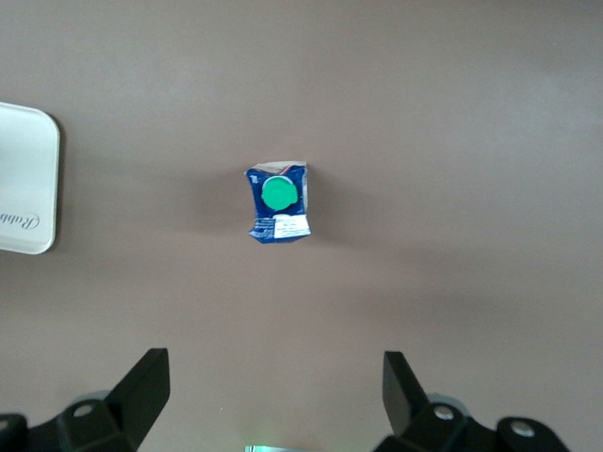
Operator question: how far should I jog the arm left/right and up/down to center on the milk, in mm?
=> Left 12 mm and up 62 mm
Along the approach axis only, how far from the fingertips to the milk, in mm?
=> 206 mm
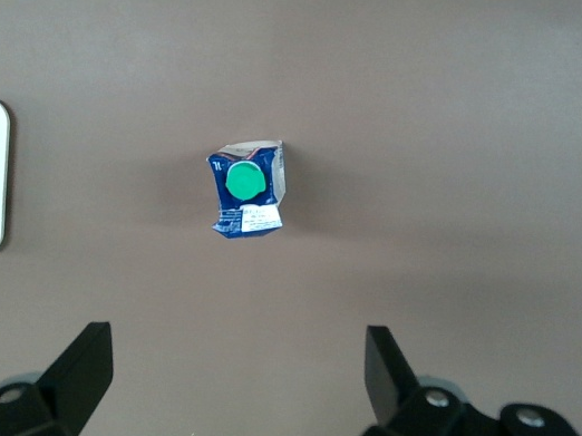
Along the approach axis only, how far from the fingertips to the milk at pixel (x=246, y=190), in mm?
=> 217 mm
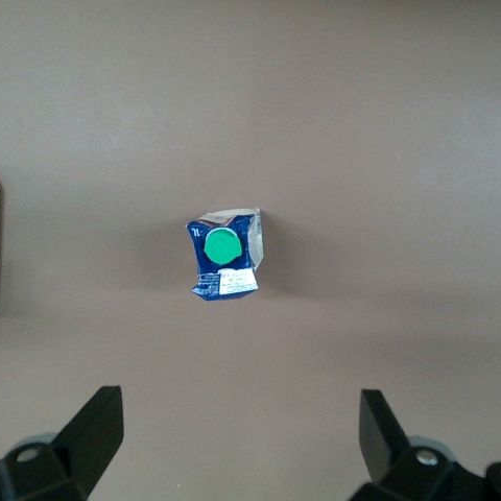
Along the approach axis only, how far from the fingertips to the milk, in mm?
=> 214 mm
